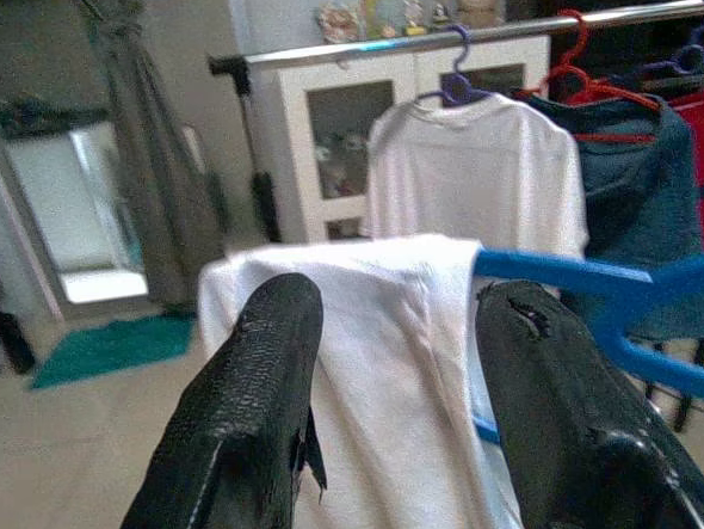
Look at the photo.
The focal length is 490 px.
Guess how far the cloth at column 380, row 361 is from the lens. A rough figure will do.
About 19cm.
Where along the depth axis is the spot at column 412, row 312, counting from the camera? A rough figure will do.
The depth is 19cm.
the spot at column 408, row 120 further than 60cm from cam
True or false?
true
Could you work out the distance between the cloth at column 380, row 361 and the spot at column 408, row 120? A rough figure will do.
Looks like 64cm.
Would the spot at column 597, row 377 be farther from the viewpoint than the spot at column 240, row 86? True or false?
false
If I'm looking through this camera, how far away is the spot at column 458, row 443? A rough figure will do.
Looks like 18cm.
Which one's nearer, the spot at column 272, row 327 or the spot at column 394, row 346?
the spot at column 272, row 327
How far is the spot at column 412, row 312 from the spot at column 597, row 377? A rough figure will do.
It's about 12cm.
